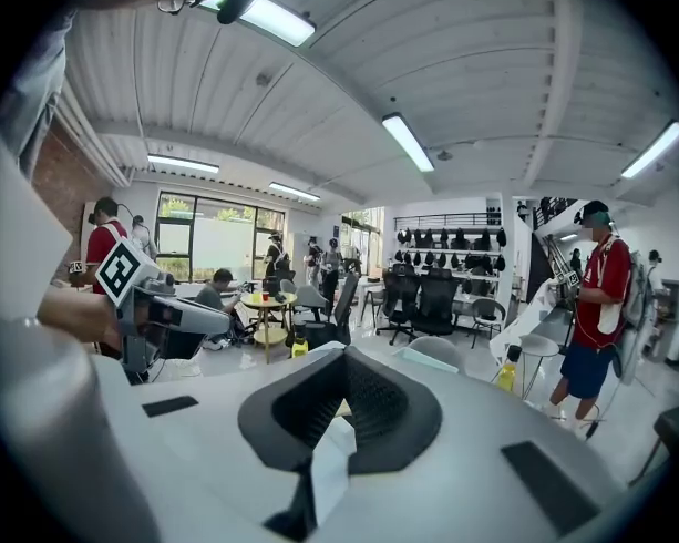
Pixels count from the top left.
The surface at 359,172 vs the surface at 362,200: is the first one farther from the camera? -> No
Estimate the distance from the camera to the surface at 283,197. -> I'd estimate 4.56 meters.
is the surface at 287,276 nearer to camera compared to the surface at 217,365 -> No
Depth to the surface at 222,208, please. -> It's 3.74 meters away.
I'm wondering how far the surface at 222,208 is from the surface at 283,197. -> Approximately 1.73 meters.
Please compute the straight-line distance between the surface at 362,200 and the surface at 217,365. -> I get 4.53 meters.
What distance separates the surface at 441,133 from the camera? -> Around 1.57 meters.
